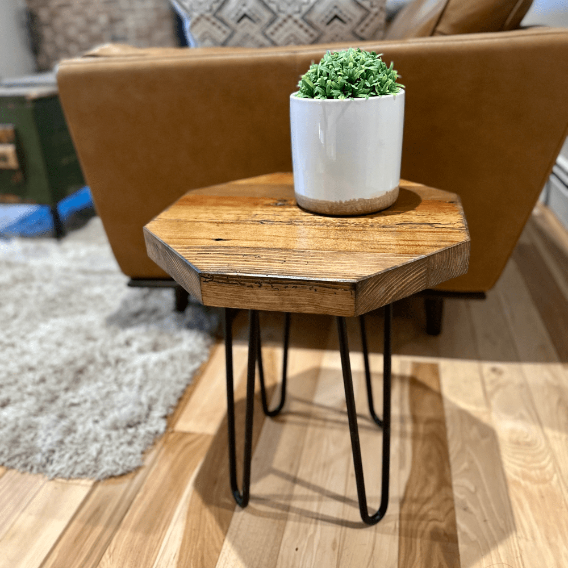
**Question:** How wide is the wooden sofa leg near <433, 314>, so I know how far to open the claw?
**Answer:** around 3 centimeters

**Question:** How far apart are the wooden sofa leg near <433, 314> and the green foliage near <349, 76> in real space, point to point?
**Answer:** around 74 centimeters

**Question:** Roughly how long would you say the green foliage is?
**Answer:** around 13 centimeters

